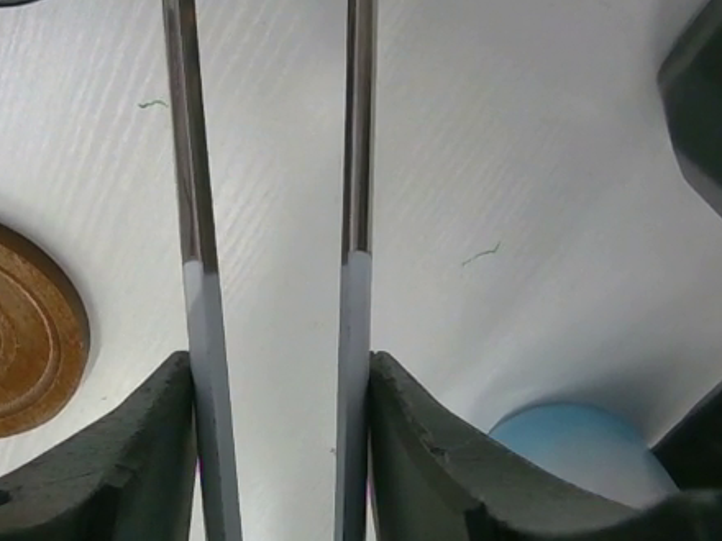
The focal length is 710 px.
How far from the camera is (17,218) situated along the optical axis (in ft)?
0.820

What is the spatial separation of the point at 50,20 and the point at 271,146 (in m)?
0.082

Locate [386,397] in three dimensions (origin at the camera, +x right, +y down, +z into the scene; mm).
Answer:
(4, 21, 116)

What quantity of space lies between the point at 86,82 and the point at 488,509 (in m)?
0.207

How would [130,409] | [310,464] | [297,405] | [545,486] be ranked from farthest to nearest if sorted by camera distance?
[310,464], [297,405], [130,409], [545,486]

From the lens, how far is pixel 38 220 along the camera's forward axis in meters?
0.252

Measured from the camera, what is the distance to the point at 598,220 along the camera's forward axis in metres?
0.281

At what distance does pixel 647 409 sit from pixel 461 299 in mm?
115

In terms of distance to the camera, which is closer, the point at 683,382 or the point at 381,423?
the point at 381,423

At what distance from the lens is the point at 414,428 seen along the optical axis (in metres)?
0.100

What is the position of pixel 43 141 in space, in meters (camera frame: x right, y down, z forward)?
(-0.110, -0.045, 0.237)

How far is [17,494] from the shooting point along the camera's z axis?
72 millimetres

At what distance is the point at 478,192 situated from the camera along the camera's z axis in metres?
0.268

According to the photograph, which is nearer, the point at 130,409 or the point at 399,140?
the point at 130,409

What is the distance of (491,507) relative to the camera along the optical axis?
0.071 metres

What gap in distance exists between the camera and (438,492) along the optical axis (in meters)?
0.077

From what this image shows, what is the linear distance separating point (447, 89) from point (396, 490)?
174 millimetres

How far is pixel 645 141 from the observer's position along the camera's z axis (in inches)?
10.45

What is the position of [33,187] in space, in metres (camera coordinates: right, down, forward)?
(-0.118, -0.030, 0.245)

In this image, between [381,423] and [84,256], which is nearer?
[381,423]

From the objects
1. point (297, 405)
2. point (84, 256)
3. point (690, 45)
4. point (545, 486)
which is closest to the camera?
point (545, 486)

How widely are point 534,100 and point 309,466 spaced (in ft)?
0.635

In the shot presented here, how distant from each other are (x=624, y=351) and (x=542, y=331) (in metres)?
0.040
